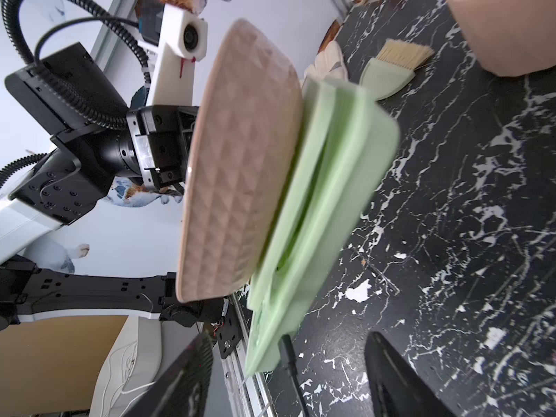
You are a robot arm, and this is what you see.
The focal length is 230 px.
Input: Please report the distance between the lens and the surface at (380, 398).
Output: 85 millimetres.
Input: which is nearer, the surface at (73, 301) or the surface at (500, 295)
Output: The surface at (500, 295).
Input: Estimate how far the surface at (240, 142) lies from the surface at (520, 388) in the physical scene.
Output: 291 millimetres.
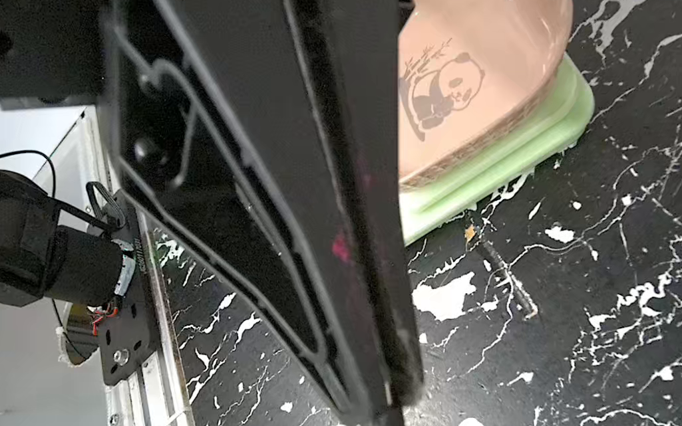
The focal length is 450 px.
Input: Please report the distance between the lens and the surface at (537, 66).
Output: 203 millimetres.
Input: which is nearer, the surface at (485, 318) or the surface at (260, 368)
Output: The surface at (485, 318).
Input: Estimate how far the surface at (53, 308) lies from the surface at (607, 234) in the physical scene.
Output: 547 millimetres.
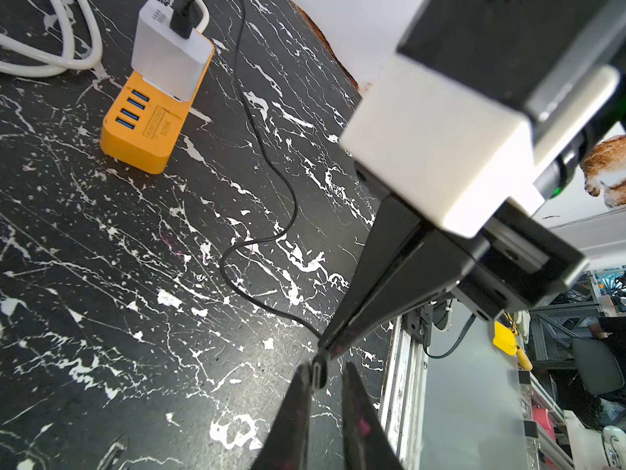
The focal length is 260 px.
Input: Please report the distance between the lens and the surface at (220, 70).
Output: 335 millimetres.
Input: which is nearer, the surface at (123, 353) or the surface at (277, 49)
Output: The surface at (123, 353).
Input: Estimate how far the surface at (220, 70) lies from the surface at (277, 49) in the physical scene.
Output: 133 millimetres.
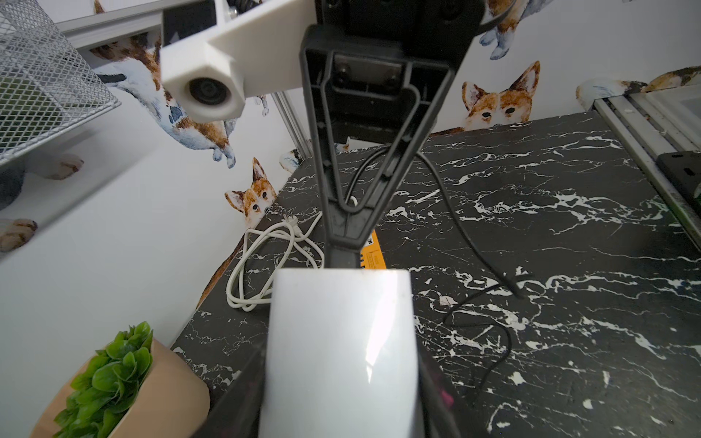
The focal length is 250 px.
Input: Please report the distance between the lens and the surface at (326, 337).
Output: 73 millimetres.
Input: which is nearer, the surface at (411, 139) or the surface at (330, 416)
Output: The surface at (330, 416).
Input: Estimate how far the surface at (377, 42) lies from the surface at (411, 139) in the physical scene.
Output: 36 millimetres.
